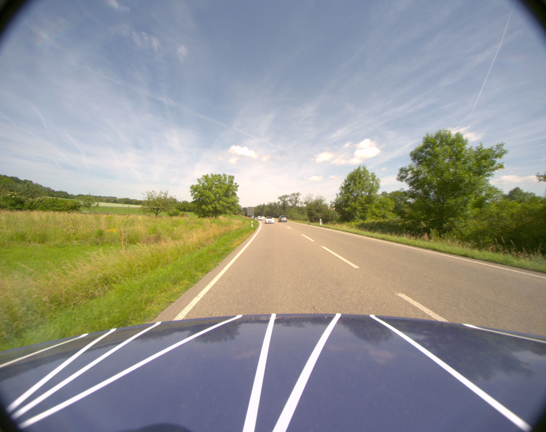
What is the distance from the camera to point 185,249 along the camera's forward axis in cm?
882

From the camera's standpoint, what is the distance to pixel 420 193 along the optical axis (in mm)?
21171

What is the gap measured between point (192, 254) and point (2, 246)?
1054cm

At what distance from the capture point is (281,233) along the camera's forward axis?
18.4 metres

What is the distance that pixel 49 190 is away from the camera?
3743 cm

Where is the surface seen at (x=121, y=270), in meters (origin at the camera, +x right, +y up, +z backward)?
(-4.50, -1.55, -5.66)

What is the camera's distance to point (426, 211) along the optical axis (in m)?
18.3

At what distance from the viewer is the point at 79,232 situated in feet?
40.6

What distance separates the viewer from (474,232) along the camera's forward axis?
10698 mm

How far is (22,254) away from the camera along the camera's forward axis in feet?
30.9

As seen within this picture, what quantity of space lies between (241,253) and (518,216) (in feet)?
47.8

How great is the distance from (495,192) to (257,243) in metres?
20.5

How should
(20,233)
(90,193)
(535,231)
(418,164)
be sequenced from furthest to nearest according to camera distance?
(90,193) → (418,164) → (20,233) → (535,231)

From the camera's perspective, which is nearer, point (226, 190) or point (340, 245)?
point (340, 245)

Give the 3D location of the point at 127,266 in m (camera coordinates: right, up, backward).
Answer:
(-4.20, -1.40, -5.50)

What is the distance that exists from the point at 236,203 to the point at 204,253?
109ft

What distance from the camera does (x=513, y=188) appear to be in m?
52.8

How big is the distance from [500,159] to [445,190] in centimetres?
468

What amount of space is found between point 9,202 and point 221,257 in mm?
46777

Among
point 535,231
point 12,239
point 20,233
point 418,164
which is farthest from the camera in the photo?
point 418,164

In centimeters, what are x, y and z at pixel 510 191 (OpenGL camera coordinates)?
(6543, 733, -5314)

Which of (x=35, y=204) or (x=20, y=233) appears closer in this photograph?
(x=20, y=233)

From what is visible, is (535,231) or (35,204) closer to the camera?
(535,231)
